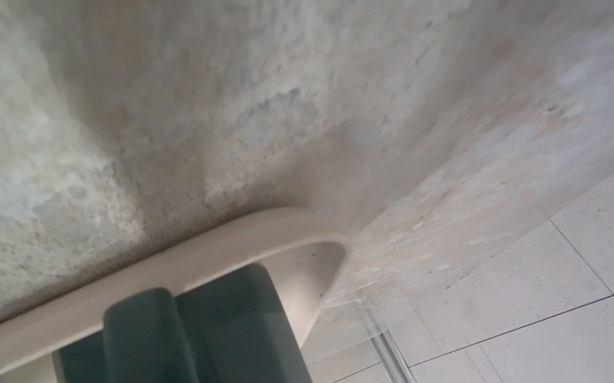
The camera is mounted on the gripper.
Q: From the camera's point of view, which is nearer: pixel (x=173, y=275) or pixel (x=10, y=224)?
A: pixel (x=10, y=224)
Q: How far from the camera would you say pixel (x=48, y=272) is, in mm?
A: 80 millimetres
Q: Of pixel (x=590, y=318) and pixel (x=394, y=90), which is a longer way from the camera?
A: pixel (x=590, y=318)
